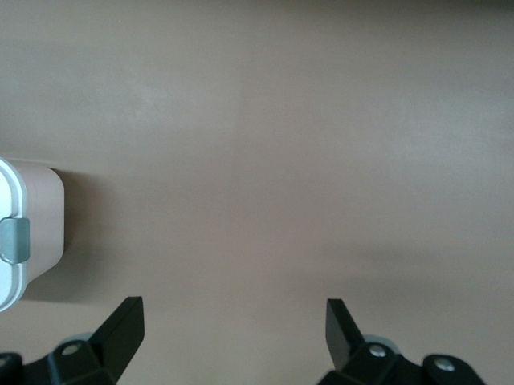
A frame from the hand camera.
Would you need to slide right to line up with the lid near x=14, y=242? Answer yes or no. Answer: no
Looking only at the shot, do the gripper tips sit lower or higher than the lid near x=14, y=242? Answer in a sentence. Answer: In the shot, the gripper tips appear lower than the lid near x=14, y=242.
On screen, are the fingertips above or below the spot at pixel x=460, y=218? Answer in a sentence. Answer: The fingertips appear below the spot at pixel x=460, y=218 in the photo.
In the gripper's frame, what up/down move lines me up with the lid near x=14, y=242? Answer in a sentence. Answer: It's 1.5 inches down in the gripper's frame.
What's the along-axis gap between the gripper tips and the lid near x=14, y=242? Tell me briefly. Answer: Still 10.4 inches.
